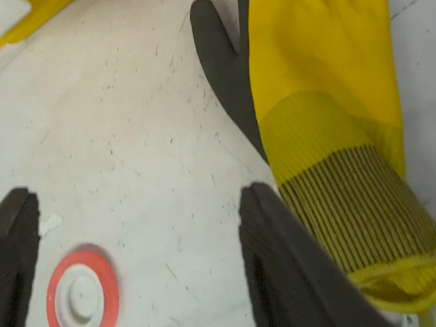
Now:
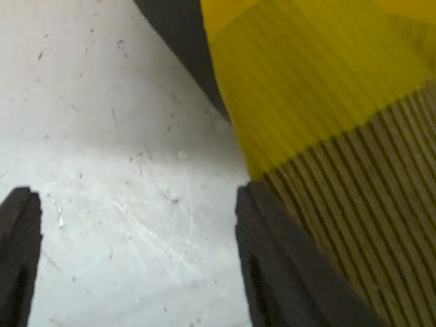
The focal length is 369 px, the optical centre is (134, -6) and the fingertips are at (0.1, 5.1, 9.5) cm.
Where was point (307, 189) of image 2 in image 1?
[302, 190]
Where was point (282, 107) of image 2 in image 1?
[290, 151]
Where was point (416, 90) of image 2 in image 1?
[356, 146]
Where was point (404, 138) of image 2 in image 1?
[347, 166]
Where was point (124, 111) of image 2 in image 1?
[219, 175]
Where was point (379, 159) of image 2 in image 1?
[334, 175]
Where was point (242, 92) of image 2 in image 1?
[272, 146]
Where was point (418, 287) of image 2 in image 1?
[355, 237]
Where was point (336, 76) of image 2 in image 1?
[315, 136]
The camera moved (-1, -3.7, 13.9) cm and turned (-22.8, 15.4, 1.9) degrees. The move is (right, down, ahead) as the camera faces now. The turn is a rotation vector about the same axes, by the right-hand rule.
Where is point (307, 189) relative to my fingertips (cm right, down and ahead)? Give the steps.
Same point in image 1: (302, 190)
Lens distortion: small, but non-square pixels can throw off triangulation
Depth by eye ≈ 9.0 cm
Right of the camera ≈ 4.2 cm
Down from the camera ≈ 4.4 cm
Offset = (right, down, depth) − fingertips = (4.2, 4.4, 9.0) − (0.1, 5.1, 9.5) = (4.1, -0.7, -0.5) cm
Between the fingers? maybe
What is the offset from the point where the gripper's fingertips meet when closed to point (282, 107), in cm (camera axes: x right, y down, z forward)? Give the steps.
Same point in image 1: (290, 151)
Lens distortion: small, but non-square pixels can throw off triangulation
Depth by eye ≈ 9.4 cm
Right of the camera ≈ 3.8 cm
Down from the camera ≈ 2.7 cm
Offset = (right, down, depth) − fingertips = (3.8, 2.7, 9.4) − (0.1, 5.1, 9.5) = (3.7, -2.4, -0.1) cm
Between the fingers? no
